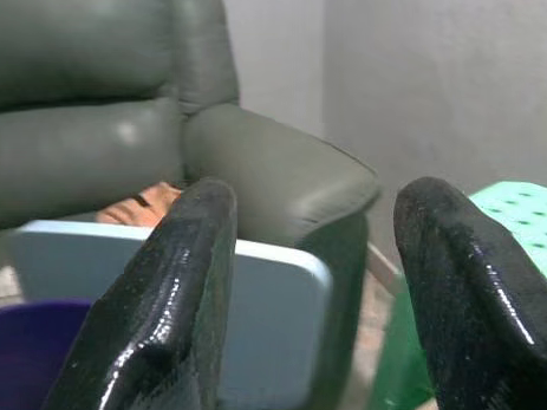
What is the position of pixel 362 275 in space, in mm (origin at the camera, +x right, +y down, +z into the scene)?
(162, 128, 886)

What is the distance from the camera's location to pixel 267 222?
0.812 meters

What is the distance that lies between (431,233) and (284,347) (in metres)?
0.454

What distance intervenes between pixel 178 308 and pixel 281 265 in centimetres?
42.0

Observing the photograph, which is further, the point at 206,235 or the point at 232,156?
the point at 232,156

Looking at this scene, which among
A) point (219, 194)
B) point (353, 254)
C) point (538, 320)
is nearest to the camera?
point (538, 320)

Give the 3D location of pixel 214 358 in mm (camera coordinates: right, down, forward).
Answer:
(-9, 23, 75)

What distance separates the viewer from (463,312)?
2.68 inches

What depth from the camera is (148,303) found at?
0.062 metres

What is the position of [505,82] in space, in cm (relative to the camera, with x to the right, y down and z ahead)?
(43.5, -23.1, 88.2)

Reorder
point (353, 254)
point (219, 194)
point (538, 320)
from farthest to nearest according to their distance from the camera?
1. point (353, 254)
2. point (219, 194)
3. point (538, 320)

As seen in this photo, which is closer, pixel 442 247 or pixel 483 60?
pixel 442 247

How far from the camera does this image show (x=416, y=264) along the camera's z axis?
0.297ft

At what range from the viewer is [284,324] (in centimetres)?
50.0

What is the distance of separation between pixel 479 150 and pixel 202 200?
99.3 cm

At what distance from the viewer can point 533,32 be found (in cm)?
81.1

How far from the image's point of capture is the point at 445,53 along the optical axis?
100.7 centimetres

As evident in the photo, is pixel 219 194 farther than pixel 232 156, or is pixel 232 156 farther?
pixel 232 156

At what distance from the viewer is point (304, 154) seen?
0.889m

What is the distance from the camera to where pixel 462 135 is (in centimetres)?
100.9

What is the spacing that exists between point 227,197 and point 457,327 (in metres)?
0.045

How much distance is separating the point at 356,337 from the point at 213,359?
35.67 inches
